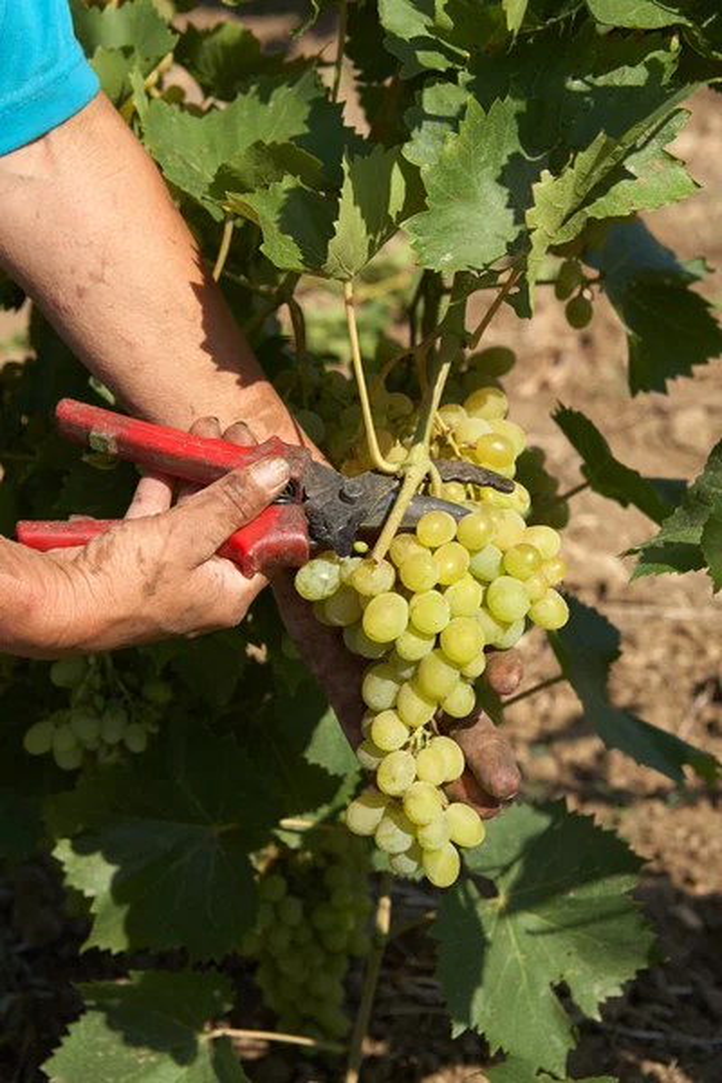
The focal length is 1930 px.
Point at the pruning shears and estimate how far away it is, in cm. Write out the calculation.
Pixel: (280, 522)
Opposite edges: (20, 522), (511, 490)
Size in pixels = √((511 - 20)² + (522 - 490)²) = 492 px
Actual size ≈ 20.3 cm
Depth = focal length × actual size / size in pixels = 1930 × 20.3 / 492 = 79.6 cm
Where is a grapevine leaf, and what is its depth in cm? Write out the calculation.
Pixel: (540, 932)
Opposite edges: (500, 1047), (580, 816)
Size in pixels = √((580 - 500)² + (1047 - 816)²) = 244 px
Actual size ≈ 12.3 cm
Depth = focal length × actual size / size in pixels = 1930 × 12.3 / 244 = 97.3 cm
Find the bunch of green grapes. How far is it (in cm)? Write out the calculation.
Pixel: (437, 634)
Opposite edges: (394, 869), (491, 385)
Size in pixels = √((491 - 394)² + (869 - 385)²) = 494 px
Actual size ≈ 19.6 cm
Depth = focal length × actual size / size in pixels = 1930 × 19.6 / 494 = 76.6 cm
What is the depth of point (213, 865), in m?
0.983
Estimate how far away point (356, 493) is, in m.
0.784
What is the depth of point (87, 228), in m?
0.836
